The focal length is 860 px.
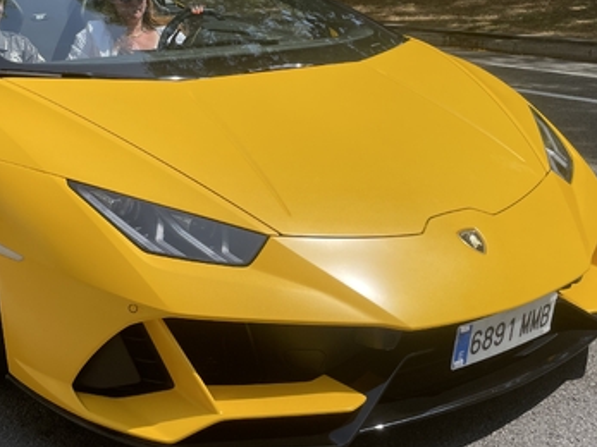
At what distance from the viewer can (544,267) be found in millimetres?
2134

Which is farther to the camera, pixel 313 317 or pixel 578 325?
pixel 578 325

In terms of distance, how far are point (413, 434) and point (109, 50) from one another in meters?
1.48

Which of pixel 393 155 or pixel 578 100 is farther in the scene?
pixel 578 100

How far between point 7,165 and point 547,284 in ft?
4.43

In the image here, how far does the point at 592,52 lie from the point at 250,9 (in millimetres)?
7990

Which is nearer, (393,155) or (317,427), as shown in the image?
(317,427)

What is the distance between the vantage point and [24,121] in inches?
87.9

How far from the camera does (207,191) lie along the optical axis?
1998 mm

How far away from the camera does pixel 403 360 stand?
1918mm

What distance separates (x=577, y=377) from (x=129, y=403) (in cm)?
133

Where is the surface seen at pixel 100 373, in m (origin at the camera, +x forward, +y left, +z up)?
(1.97, 0.46, -0.35)

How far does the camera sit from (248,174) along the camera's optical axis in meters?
2.07

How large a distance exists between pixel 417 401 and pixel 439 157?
668 millimetres

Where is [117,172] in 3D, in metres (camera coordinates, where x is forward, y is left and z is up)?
(2.03, 0.43, 0.12)

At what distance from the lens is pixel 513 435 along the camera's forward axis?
229cm

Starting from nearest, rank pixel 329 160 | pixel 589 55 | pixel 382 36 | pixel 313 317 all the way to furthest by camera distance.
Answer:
pixel 313 317 → pixel 329 160 → pixel 382 36 → pixel 589 55

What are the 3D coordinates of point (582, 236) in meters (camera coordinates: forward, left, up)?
(2.33, -0.73, -0.03)

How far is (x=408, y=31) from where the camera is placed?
1276 cm

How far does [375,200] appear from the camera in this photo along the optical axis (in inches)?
81.5

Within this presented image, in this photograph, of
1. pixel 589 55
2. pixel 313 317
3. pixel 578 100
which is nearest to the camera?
pixel 313 317

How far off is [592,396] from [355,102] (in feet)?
3.41

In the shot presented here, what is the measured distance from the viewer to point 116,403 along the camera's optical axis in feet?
6.42
